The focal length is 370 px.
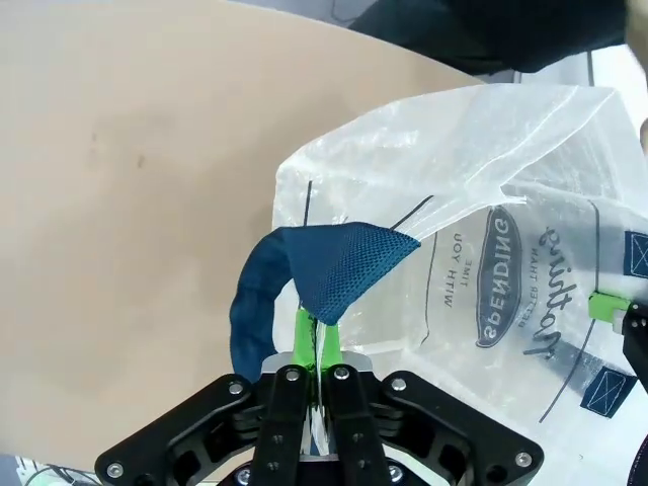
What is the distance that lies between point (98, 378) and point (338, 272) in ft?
1.211

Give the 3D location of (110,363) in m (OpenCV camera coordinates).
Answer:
(-0.238, 0.130, 0.349)

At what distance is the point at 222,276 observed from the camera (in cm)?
37.7

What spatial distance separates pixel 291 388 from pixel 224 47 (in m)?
0.359

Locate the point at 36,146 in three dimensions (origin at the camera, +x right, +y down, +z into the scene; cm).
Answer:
(-29.7, -10.5, 28.7)

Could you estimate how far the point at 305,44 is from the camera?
36.4cm

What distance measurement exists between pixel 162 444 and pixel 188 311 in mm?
311

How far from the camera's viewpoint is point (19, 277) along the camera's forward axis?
0.299 meters

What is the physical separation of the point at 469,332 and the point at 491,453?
300 mm

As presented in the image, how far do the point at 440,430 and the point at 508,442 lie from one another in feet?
0.064

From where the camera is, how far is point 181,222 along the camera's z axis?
0.355m

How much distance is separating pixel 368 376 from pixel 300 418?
0.103 ft

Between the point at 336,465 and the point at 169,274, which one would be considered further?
the point at 169,274

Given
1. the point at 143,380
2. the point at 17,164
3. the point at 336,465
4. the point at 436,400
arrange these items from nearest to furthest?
the point at 336,465, the point at 436,400, the point at 17,164, the point at 143,380

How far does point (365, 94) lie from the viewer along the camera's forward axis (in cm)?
39.6

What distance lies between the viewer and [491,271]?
0.337 m

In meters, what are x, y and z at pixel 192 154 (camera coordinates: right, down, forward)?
(-0.132, -0.095, 0.347)

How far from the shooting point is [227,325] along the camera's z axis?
387 mm

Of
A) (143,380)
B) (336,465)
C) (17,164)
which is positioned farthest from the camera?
(143,380)

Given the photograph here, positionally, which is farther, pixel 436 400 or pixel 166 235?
pixel 166 235

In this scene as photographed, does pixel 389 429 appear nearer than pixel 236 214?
Yes

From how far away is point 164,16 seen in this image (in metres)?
0.310

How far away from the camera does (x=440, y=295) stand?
39.5 cm
